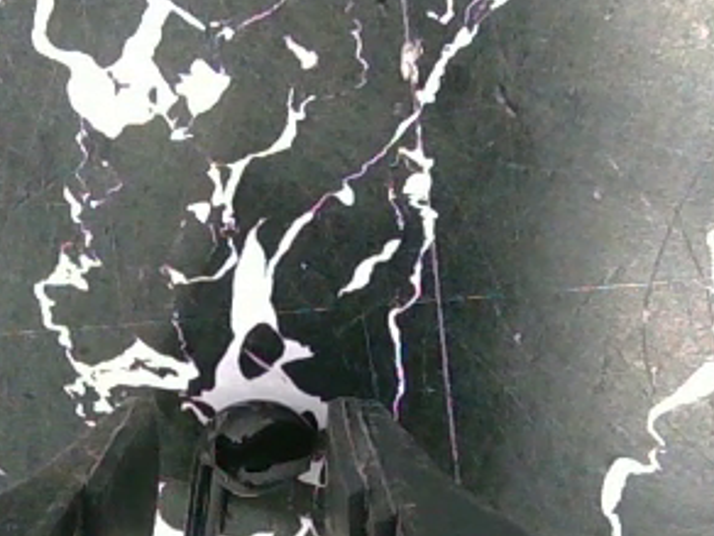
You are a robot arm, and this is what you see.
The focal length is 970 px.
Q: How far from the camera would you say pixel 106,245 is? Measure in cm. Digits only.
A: 15.0
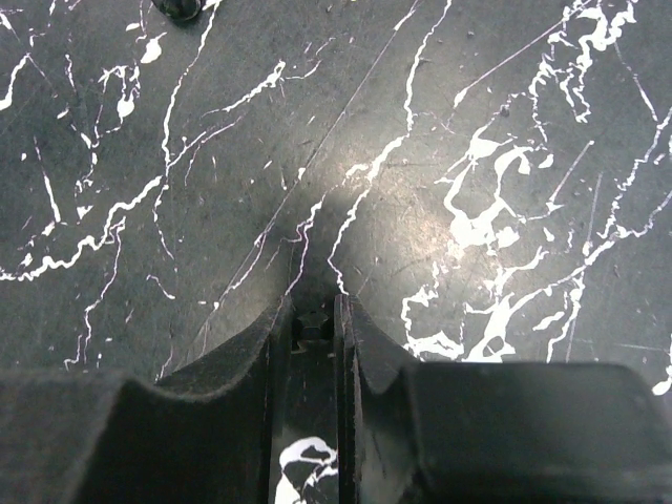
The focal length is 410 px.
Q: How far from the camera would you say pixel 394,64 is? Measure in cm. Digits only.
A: 14.7
